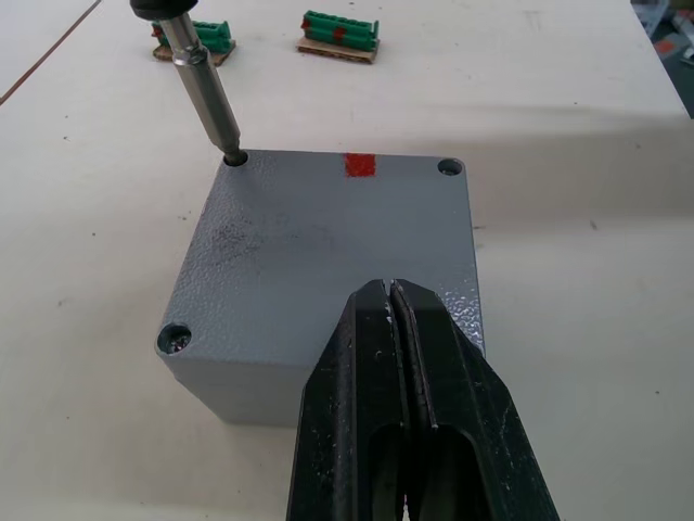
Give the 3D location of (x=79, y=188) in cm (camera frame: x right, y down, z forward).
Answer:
(-12.6, -3.4, 19.7)

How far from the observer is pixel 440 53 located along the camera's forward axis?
0.878 feet

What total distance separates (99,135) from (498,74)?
22.9 centimetres

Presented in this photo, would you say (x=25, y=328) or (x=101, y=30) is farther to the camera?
(x=101, y=30)

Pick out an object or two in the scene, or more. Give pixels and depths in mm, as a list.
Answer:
- lid (326,255): 113 mm

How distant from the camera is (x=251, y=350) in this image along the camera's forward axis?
9.7cm

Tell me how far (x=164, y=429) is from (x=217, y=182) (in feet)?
0.266

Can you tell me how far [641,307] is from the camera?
166 mm

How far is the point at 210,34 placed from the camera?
0.812ft

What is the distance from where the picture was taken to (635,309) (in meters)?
0.166

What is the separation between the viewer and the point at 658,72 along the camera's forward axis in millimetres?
261

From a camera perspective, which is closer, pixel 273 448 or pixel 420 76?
pixel 273 448

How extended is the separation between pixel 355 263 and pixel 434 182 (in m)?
0.037

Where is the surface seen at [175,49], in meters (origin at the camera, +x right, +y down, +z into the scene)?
(-0.041, -0.050, 0.100)

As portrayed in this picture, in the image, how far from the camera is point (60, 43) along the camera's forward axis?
0.268 meters

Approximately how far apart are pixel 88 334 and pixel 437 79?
22.3 cm

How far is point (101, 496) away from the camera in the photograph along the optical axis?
0.414ft

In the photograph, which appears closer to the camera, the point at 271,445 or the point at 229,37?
the point at 271,445
